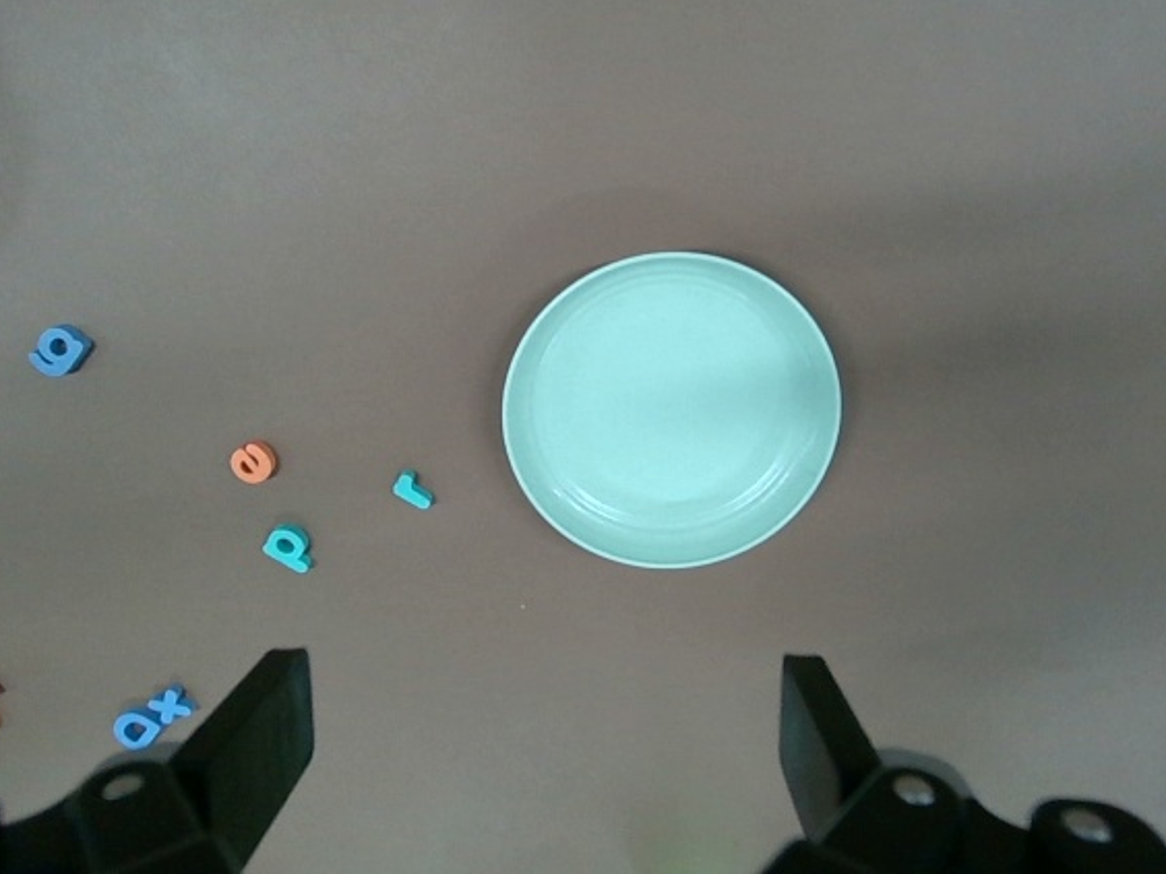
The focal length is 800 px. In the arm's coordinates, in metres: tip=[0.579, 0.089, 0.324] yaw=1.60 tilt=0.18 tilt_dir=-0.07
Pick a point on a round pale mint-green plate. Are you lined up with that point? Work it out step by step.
Round pale mint-green plate: pixel (672, 403)
Spot straight below the gripper: (591, 324)
Offset right in the image ≈ 0.050 m
Offset up in the image ≈ -0.050 m
Image right, in the arm's axes = (cos(yaw), sin(yaw)) = (cos(1.60), sin(1.60)) = (-0.029, 1.000)
Image up, in the arm's axes = (-sin(yaw), cos(yaw)) = (-1.000, -0.029)
Move = offset right × image right + offset up × image up = 0.050 × (-0.029, 1.000) + (-0.050) × (-1.000, -0.029) = (0.049, 0.051) m
Target = tip + move = (0.579, 0.089) + (0.049, 0.051) = (0.628, 0.140) m
Distance to move = √(0.049² + 0.051²) = 0.071 m
Lined up (within 0.02 m)? 0.071 ≥ 0.02, so no
